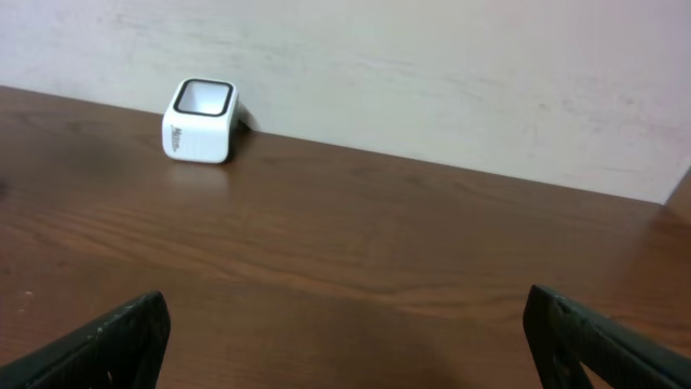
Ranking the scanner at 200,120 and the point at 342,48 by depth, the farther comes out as the point at 342,48.
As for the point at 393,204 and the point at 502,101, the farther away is the point at 502,101.
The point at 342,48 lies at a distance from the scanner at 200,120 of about 23.7 cm.
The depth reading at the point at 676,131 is 55.4 cm.
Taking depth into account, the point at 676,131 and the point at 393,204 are 48.6 cm apart.
